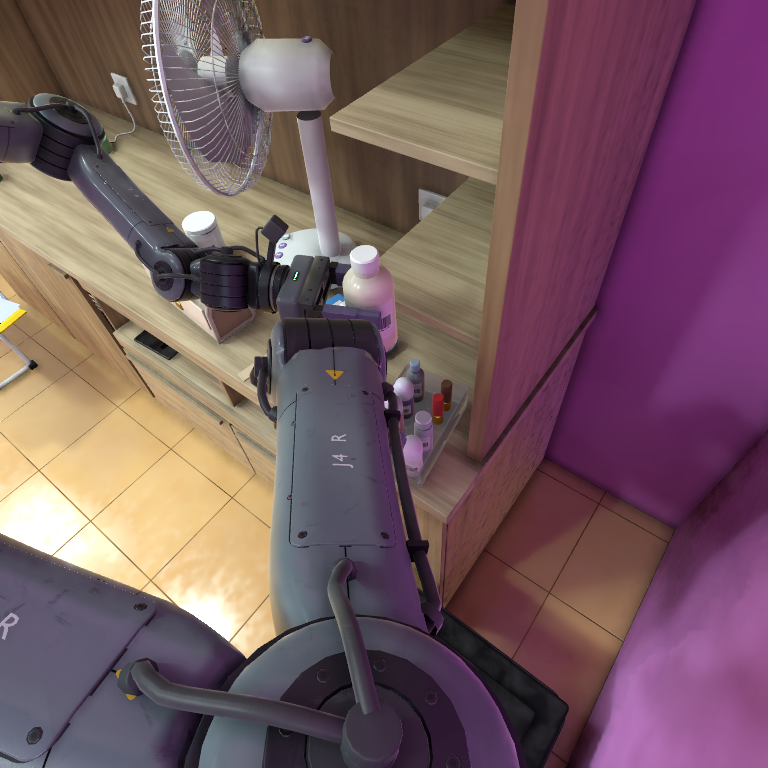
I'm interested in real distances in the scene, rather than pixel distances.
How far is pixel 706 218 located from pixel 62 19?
196.9 cm

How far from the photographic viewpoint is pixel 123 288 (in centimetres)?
131.4

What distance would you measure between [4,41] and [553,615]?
2528 mm

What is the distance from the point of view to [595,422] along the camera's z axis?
1.43m

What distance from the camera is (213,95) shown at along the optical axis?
95.8 cm

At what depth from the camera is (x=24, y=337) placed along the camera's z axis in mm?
2189

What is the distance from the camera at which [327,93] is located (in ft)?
3.10

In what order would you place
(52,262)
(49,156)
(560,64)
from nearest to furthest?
1. (560,64)
2. (49,156)
3. (52,262)

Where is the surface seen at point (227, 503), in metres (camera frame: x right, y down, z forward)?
(-0.490, 0.374, 1.663)

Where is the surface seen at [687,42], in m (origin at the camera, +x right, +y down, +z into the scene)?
(0.433, -0.487, 0.758)

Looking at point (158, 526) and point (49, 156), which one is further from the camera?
point (158, 526)

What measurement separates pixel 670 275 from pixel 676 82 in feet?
1.12

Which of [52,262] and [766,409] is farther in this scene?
[52,262]

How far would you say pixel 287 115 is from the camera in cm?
134.5

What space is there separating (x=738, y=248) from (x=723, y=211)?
0.07 meters

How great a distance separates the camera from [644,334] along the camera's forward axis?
3.734ft

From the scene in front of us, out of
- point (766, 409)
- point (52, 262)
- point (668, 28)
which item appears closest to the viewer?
point (668, 28)

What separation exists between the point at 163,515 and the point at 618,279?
56.59 inches

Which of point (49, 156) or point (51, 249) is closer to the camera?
point (49, 156)

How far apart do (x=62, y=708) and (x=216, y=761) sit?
52 millimetres

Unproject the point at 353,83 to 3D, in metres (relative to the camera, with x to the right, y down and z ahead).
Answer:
(-0.066, -0.650, 1.150)

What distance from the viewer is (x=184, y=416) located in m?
1.75

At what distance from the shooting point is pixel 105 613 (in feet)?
0.59
